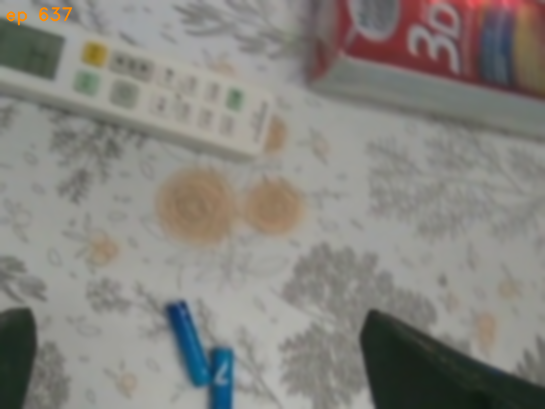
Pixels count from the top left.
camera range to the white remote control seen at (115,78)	262mm
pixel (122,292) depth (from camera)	268mm
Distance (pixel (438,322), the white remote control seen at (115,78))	215mm
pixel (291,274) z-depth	297mm
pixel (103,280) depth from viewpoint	266mm
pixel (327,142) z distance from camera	312mm
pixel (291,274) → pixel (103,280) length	97mm
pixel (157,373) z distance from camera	268mm
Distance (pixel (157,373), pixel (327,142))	151mm
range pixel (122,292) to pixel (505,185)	227mm
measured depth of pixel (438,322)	320mm
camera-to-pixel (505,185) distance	344mm
